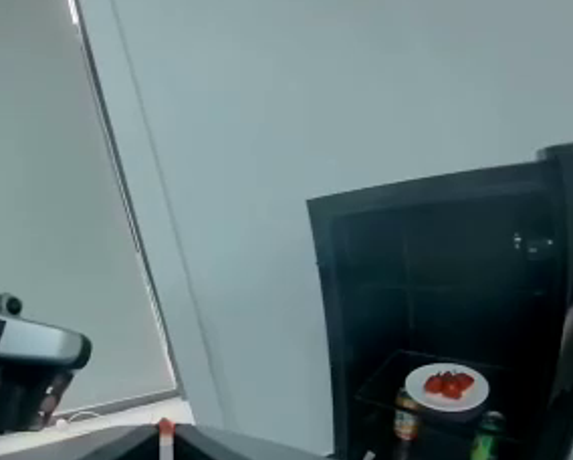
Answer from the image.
Relative to point (69, 267), how far back does point (303, 77) sit (cm)? Roughly is fine. Leave out the unit.
20

How far into the scene is point (346, 257), counting from the camera (cm)? Roughly is fine. Leave out the unit.
55

What's the depth to point (134, 335) (cm)? Roughly is fine. Leave out the unit.
83

Does point (366, 378) lie farther from the camera than point (91, 374)? True or false?
false

Is point (73, 259) at less than 100 cm from the camera? True or false?
true

Estimate the true distance between point (69, 267) and point (346, 257). Report lengths in cm. Roughly is fine. Leave out the unit.
75

